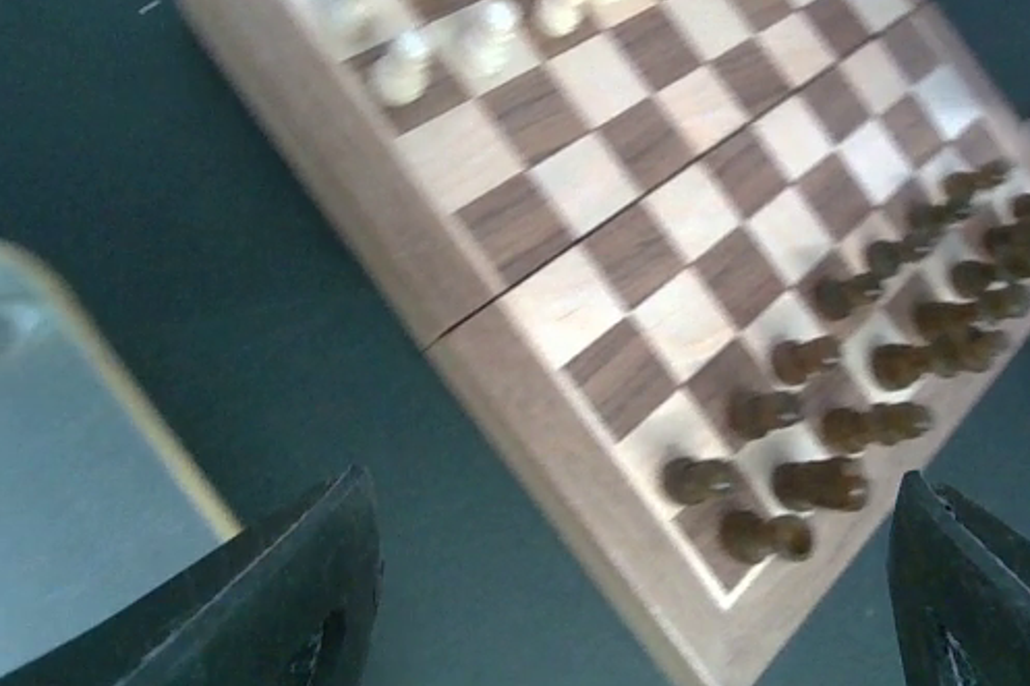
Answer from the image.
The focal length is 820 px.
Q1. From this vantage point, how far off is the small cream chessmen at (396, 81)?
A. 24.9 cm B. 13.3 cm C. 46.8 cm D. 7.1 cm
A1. A

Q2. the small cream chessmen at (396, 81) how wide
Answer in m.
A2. 0.015 m

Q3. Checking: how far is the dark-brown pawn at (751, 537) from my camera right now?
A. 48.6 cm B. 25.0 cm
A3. B

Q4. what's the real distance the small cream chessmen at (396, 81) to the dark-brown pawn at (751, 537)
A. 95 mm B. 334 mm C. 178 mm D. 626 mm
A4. C

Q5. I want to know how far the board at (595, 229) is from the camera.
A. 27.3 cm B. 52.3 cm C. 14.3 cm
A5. A

